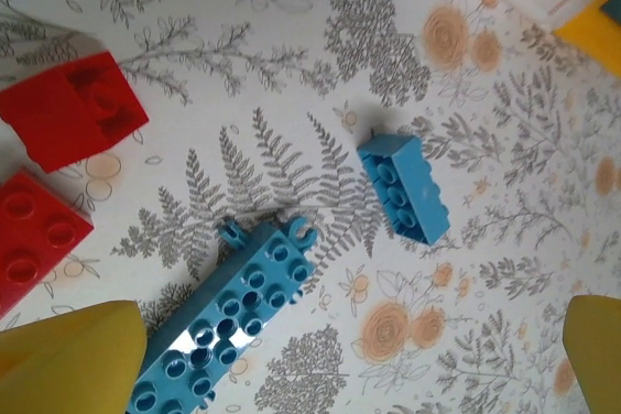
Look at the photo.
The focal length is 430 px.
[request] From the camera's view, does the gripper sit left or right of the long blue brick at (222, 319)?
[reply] right
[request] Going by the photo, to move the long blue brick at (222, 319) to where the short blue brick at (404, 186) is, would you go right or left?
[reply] right
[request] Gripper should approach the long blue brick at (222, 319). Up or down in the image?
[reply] down
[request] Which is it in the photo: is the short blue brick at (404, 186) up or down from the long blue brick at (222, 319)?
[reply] up
